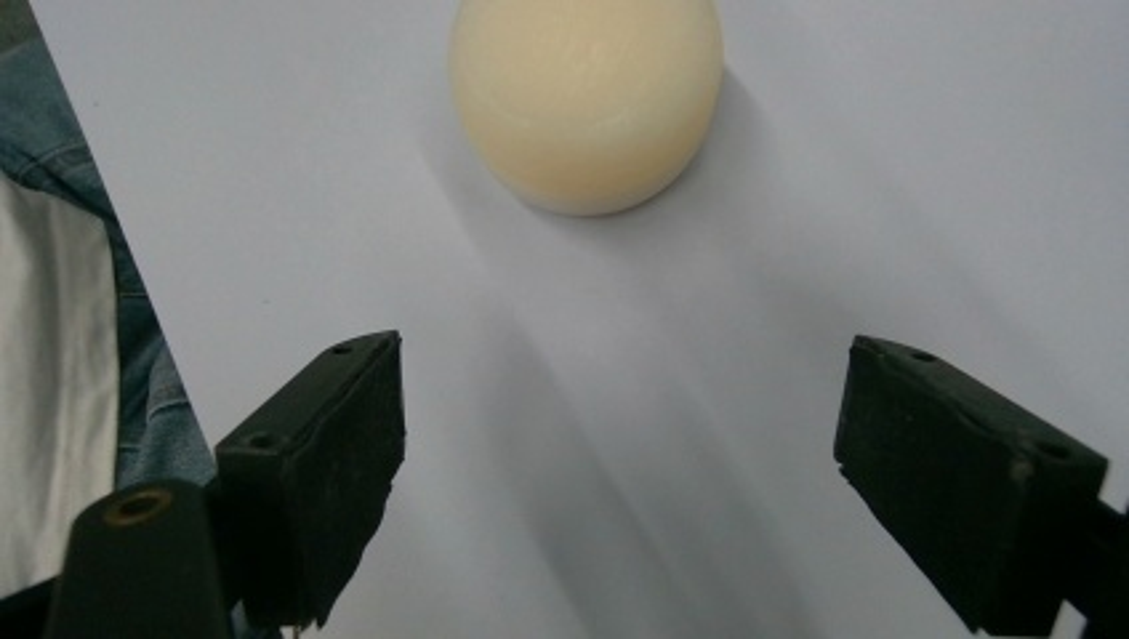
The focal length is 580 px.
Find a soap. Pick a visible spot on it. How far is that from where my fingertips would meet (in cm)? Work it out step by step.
Where the fingertips would meet: at (609, 352), depth ≈ 11.2 cm
Soap: at (587, 75), depth ≈ 12.1 cm
Ahead = object depth − fingertip depth = 12.1 − 11.2 = 0.9 cm
Right of the fingertips ≈ -0.4 cm
Down from the fingertips ≈ -5.8 cm
Straight-line distance = √(ahead² + right² + down²) = √(0.9² + (-0.4)² + (-5.8)²) = 5.9 cm
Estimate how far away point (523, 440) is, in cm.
14.2
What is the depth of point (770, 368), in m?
0.142
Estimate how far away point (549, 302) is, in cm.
15.1
